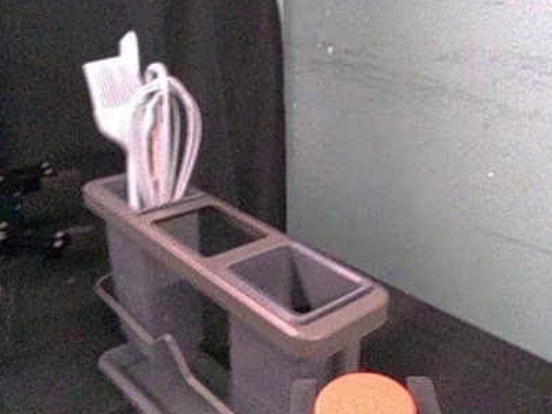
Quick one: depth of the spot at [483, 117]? Somewhere near 29.9 inches.
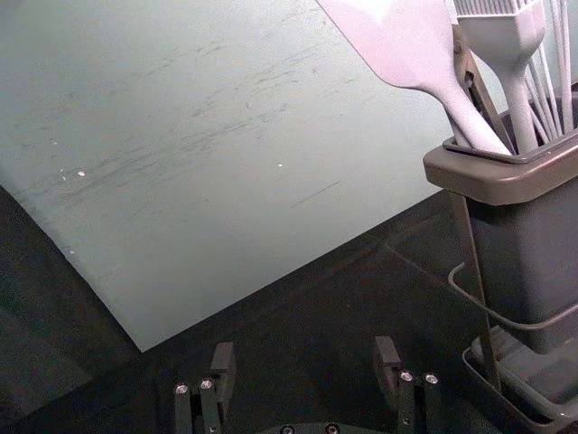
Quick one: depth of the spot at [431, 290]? Somewhere near 16.7 inches.
